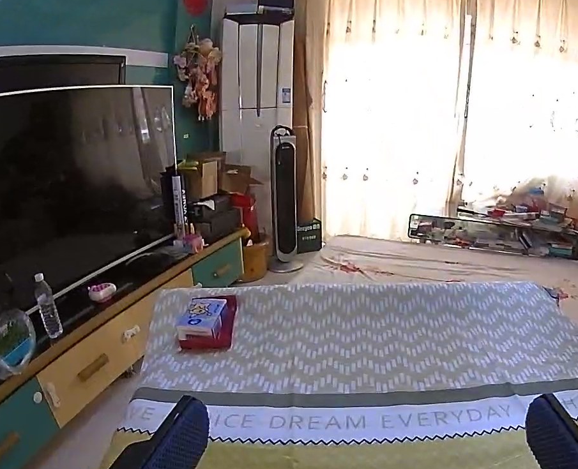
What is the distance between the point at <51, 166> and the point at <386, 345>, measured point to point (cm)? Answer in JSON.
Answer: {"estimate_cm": 155.6}
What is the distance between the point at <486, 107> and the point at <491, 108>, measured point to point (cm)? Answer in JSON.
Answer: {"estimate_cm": 3.9}
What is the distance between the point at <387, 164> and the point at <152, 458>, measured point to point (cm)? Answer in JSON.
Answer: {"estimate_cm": 299.4}
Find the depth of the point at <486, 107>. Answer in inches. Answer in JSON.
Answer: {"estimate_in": 99.3}
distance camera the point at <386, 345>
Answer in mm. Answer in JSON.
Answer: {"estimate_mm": 479}
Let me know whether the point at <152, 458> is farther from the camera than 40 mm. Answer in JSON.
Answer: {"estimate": true}
